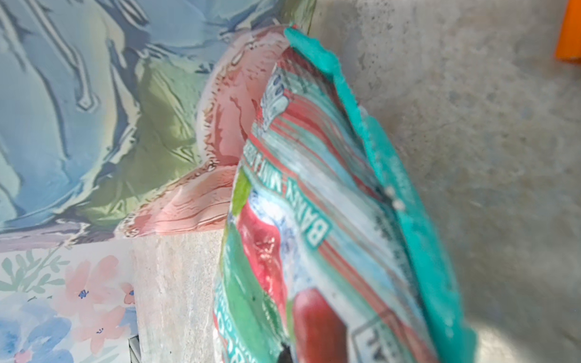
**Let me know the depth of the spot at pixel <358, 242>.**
Around 2.8 inches

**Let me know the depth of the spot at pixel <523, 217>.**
Around 3.3 inches

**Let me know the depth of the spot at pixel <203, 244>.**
Around 10.2 inches

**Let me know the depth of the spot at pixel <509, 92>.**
Around 3.3 inches

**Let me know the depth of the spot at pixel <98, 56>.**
Around 3.5 inches

